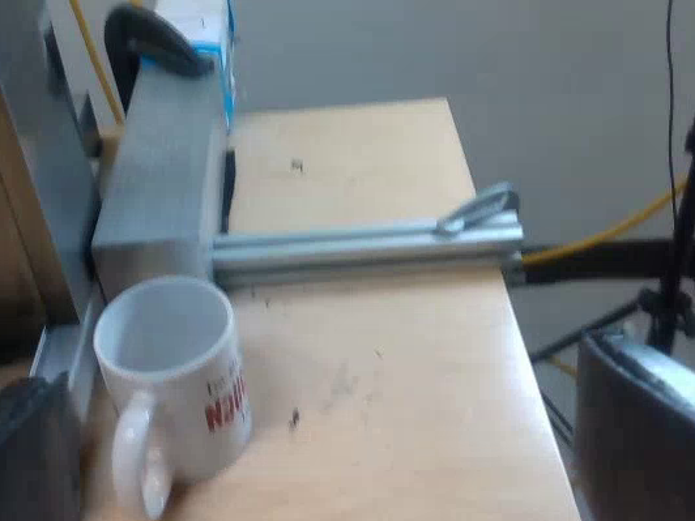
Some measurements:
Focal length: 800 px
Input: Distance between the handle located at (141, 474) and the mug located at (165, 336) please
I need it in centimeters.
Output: About 10.7 cm
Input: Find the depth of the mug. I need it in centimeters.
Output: About 51.6 cm
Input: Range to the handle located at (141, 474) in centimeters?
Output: About 42.9 cm
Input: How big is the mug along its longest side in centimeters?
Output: About 12.4 cm
